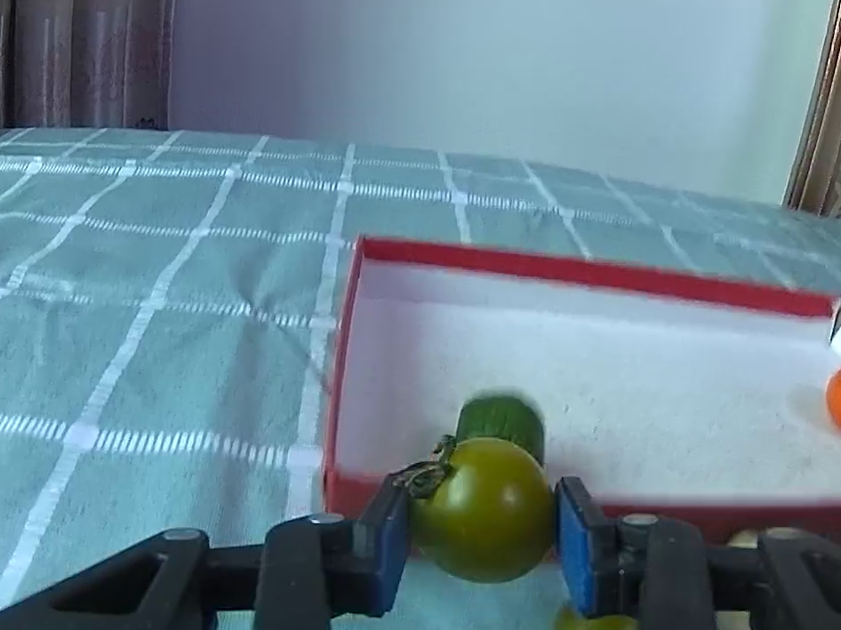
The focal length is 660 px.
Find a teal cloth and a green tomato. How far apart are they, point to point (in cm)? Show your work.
Teal cloth: at (62, 346), depth ≈ 25.8 cm
Green tomato: at (487, 526), depth ≈ 13.4 cm
Offset across the image ≈ 19.6 cm
Depth offset = 25.8 - 13.4 = 12.4 cm
Straight-line distance = √(offset across the image² + depth offset²) = √(19.6² + 12.4²) = 23.2 cm
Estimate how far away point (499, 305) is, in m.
0.36
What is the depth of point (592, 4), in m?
1.06
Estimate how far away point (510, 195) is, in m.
0.57
